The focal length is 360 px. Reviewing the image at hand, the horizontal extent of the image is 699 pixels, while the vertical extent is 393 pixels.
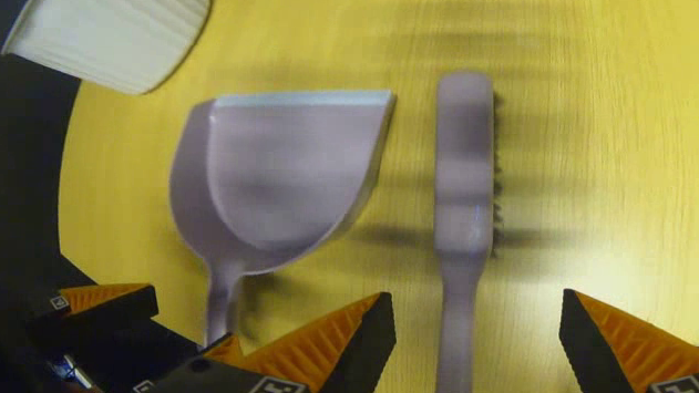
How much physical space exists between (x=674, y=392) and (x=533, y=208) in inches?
7.00

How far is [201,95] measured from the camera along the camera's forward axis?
1.148 ft

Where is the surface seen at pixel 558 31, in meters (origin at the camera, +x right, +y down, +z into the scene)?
(0.148, -0.145, 0.216)

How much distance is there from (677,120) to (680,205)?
0.236 ft

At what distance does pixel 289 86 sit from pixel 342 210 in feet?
0.43

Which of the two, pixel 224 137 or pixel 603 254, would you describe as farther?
pixel 224 137

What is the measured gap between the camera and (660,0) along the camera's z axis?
18.1 centimetres

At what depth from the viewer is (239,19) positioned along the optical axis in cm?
34.4

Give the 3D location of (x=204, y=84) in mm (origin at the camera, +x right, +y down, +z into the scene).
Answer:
(-162, -129, 350)

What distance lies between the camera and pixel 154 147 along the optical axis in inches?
14.87

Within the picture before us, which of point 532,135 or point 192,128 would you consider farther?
point 192,128

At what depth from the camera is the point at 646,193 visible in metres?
0.18

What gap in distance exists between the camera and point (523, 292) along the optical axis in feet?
0.69

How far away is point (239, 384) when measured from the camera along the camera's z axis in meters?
0.08

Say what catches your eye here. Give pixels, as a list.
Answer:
- broom (462, 206)

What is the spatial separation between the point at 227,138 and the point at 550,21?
0.29 metres

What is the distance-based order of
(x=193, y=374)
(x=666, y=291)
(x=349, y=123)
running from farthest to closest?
(x=349, y=123) → (x=666, y=291) → (x=193, y=374)

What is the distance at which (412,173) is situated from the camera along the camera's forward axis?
24.9cm
